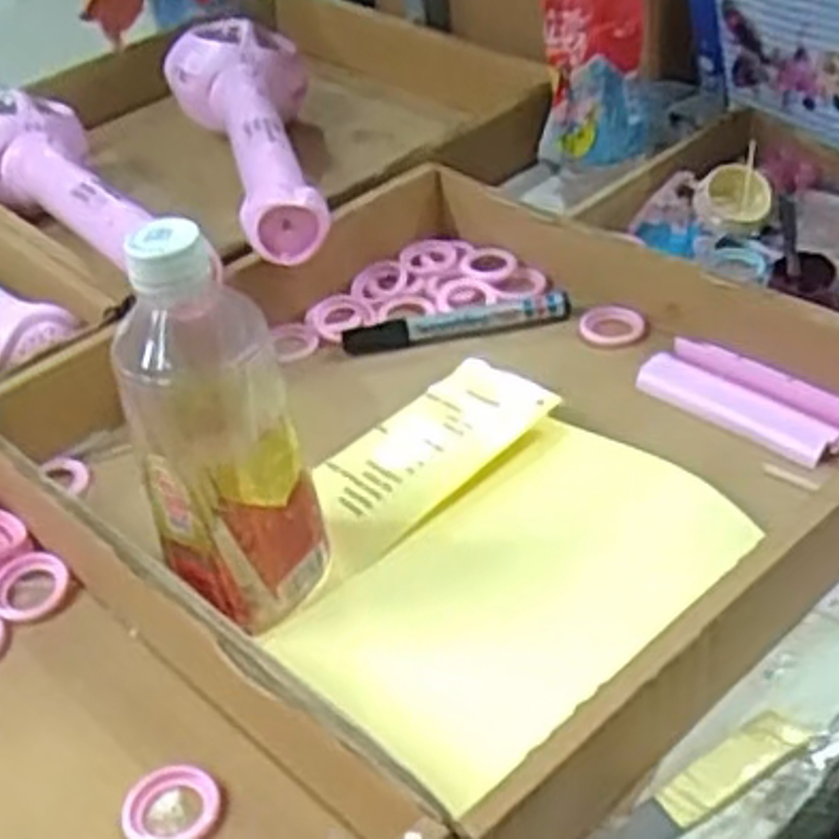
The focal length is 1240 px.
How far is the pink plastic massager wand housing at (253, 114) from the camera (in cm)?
84.9
